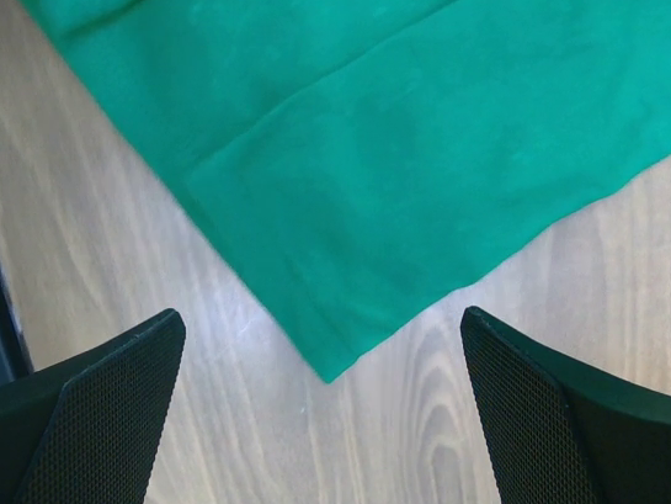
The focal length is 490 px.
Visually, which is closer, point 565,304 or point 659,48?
point 659,48

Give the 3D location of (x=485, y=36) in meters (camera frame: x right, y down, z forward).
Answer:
(0.060, -0.086, 0.191)

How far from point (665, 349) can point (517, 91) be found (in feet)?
0.474

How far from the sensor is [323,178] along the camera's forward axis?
8.10 inches

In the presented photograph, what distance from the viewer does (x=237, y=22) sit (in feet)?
0.621

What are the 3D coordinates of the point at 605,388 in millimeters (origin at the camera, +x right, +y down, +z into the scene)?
(47, 24, 83)

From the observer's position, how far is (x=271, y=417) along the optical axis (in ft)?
0.776

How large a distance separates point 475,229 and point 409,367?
0.073 metres

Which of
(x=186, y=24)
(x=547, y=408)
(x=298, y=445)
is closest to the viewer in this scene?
(x=547, y=408)

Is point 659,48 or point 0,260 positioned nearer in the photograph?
point 659,48

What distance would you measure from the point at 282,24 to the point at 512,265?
0.142 m

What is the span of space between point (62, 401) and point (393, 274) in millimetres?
152

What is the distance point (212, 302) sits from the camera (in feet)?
0.724

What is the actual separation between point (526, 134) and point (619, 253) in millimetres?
71

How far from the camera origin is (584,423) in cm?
7.5

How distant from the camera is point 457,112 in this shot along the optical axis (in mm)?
199

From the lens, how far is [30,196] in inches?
8.15

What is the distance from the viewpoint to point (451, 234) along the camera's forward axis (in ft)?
0.697

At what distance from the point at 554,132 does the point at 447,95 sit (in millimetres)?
48

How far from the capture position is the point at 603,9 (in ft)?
0.613

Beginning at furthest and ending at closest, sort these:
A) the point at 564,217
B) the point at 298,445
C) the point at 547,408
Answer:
1. the point at 298,445
2. the point at 564,217
3. the point at 547,408

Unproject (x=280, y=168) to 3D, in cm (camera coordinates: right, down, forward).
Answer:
(-2.3, -3.5, 20.4)

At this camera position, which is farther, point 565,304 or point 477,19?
point 565,304
